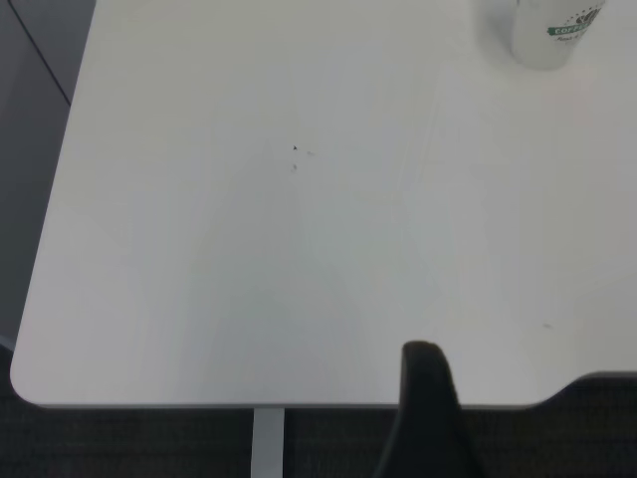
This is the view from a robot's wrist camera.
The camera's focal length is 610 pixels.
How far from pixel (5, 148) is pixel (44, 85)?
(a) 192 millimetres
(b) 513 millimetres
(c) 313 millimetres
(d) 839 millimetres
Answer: (a)
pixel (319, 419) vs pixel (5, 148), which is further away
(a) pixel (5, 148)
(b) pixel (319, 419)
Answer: (b)
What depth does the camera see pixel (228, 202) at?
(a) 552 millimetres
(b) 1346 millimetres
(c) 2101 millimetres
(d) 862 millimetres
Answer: (a)
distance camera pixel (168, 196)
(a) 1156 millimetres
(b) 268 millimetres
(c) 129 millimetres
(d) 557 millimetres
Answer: (d)
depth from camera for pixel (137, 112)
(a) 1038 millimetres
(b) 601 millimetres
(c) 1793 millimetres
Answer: (b)
